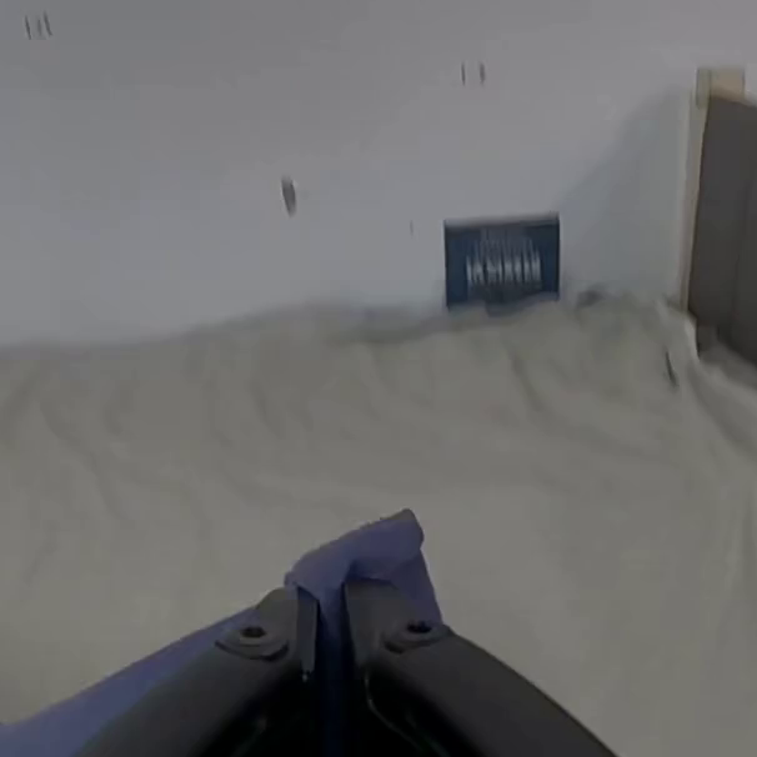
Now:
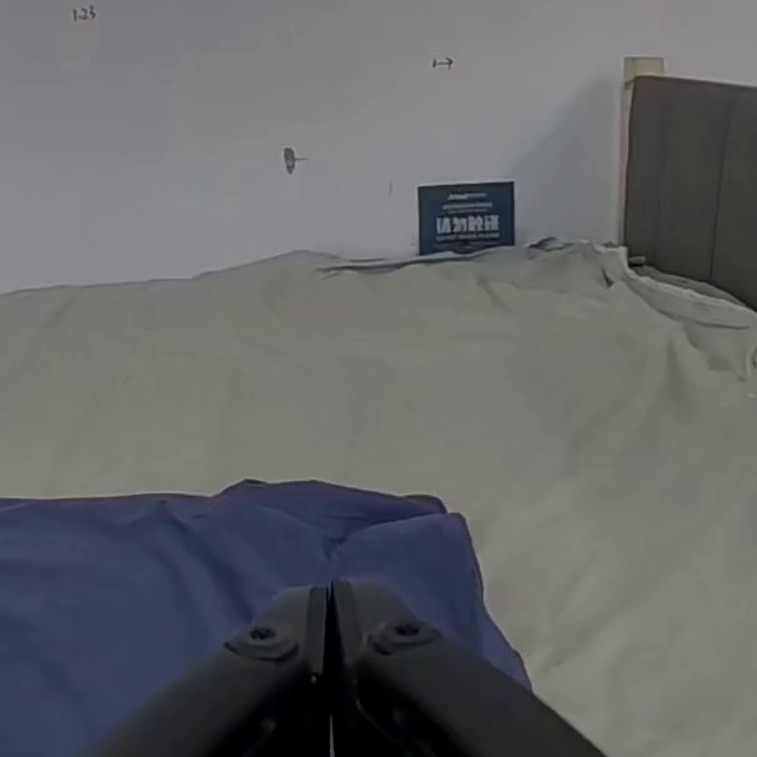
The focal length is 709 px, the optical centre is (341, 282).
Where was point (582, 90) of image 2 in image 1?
[643, 105]
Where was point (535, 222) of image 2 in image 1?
[583, 268]
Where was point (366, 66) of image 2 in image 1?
[381, 84]
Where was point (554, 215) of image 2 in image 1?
[606, 261]
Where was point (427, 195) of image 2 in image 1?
[455, 235]
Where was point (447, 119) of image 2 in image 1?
[481, 146]
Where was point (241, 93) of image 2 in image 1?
[230, 120]
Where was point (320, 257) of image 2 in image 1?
[328, 314]
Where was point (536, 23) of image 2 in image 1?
[590, 26]
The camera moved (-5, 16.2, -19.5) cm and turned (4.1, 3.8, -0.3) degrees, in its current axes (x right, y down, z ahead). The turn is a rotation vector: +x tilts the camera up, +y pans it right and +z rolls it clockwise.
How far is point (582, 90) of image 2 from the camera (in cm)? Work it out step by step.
In image 1: (643, 105)
Lens distortion: too large to triangulate
Depth ≈ 120.2 cm
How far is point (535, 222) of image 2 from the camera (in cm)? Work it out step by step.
In image 1: (583, 268)
Lens distortion: too large to triangulate
Depth ≈ 127.0 cm
